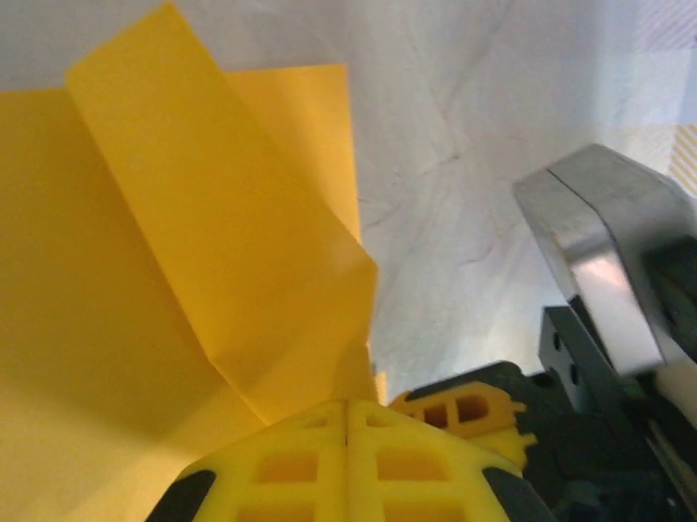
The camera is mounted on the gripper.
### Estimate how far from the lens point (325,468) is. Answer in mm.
65

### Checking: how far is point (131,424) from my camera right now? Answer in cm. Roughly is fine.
9

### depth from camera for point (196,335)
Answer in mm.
92

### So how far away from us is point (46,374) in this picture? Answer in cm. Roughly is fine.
7

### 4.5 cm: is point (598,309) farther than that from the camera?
yes

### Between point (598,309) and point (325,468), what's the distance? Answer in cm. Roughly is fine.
6

